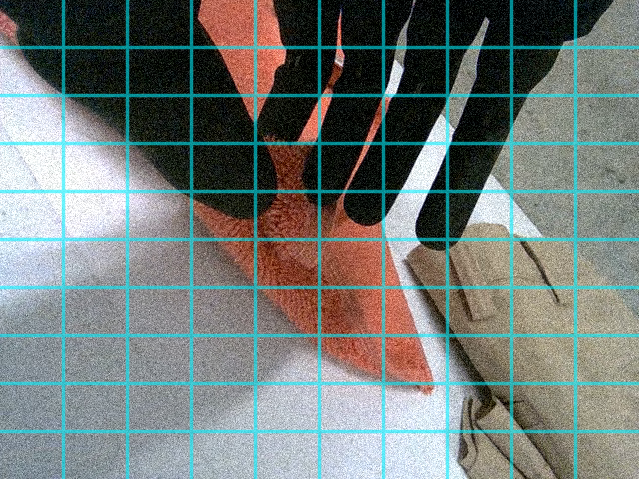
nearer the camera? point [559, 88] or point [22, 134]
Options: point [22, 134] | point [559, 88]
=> point [22, 134]
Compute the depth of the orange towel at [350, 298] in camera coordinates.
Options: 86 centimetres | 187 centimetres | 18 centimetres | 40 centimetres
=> 18 centimetres
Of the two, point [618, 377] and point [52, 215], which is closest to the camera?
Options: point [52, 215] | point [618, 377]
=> point [52, 215]
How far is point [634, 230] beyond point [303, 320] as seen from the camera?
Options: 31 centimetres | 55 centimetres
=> 31 centimetres
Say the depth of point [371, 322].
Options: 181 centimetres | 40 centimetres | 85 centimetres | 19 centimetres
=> 19 centimetres
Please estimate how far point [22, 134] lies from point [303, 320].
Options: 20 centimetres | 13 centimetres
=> 13 centimetres
